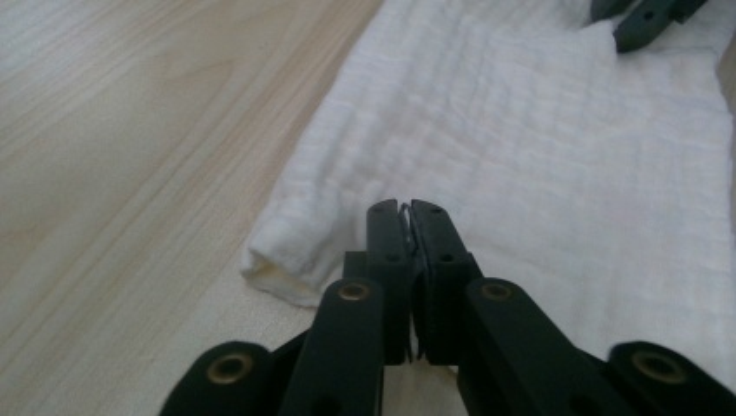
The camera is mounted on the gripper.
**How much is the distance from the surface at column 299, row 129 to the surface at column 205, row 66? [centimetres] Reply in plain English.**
The estimated distance from the surface at column 205, row 66 to the surface at column 299, row 129 is 4.5 cm.

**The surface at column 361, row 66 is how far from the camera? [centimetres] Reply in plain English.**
The depth at the surface at column 361, row 66 is 13.6 cm.

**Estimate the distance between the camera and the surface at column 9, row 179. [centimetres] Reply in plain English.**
The range from the camera to the surface at column 9, row 179 is 11.3 cm.

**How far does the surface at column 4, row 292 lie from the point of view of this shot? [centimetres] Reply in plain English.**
The surface at column 4, row 292 sits 9.9 cm from the camera.

